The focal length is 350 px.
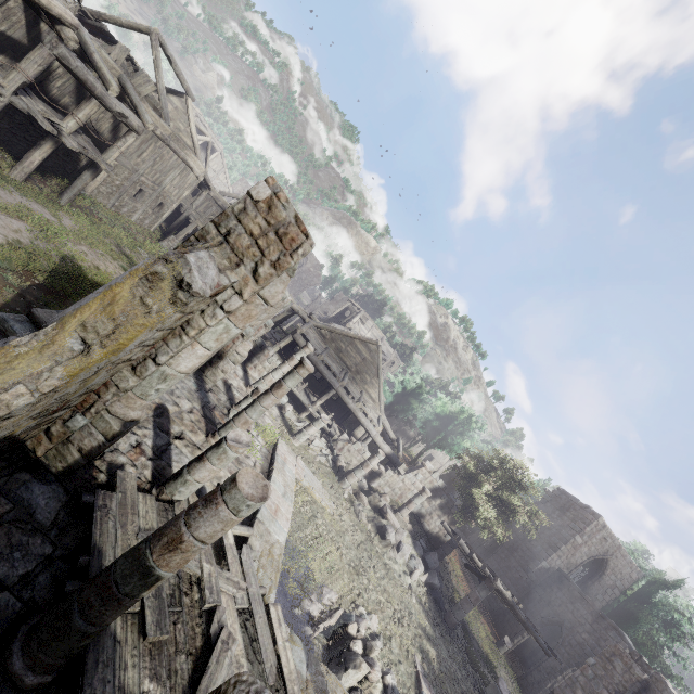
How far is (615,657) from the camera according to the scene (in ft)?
43.6

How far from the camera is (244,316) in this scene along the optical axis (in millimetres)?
6105

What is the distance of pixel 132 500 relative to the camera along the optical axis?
21.2ft

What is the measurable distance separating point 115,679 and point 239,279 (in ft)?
18.4

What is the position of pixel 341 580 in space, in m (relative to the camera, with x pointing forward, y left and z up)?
(12.49, 0.21, -8.41)

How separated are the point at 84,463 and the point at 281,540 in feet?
19.4

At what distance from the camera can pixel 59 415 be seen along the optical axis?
5.57 metres

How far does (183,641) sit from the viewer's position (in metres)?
5.42

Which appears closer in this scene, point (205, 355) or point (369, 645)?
point (205, 355)

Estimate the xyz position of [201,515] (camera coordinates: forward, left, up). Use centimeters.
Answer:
(395, 166, -192)

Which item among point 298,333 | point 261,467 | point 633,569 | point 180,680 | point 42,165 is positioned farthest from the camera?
point 633,569

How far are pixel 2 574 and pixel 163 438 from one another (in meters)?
4.73

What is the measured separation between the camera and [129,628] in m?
4.95

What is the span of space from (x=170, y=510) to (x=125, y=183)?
67.5ft

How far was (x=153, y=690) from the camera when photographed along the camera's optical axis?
183 inches

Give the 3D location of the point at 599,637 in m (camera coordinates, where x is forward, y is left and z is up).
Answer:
(19.95, -14.50, -16.68)

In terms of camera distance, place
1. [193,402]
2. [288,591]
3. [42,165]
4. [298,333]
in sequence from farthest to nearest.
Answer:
1. [298,333]
2. [42,165]
3. [193,402]
4. [288,591]

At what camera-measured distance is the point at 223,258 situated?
560 centimetres

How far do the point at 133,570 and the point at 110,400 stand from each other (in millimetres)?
2903

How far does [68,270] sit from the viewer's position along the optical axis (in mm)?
11969

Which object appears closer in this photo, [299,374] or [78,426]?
[78,426]

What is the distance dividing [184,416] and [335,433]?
14082 millimetres

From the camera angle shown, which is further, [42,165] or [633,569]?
[633,569]
